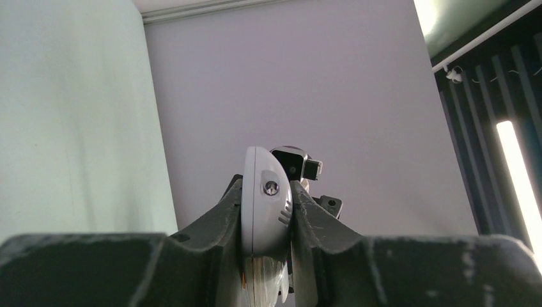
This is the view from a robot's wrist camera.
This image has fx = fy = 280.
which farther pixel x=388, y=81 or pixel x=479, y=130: pixel x=479, y=130
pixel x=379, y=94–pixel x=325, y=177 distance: 33.6 centimeters
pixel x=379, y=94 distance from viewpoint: 91.4 centimeters
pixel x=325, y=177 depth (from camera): 87.6 centimeters
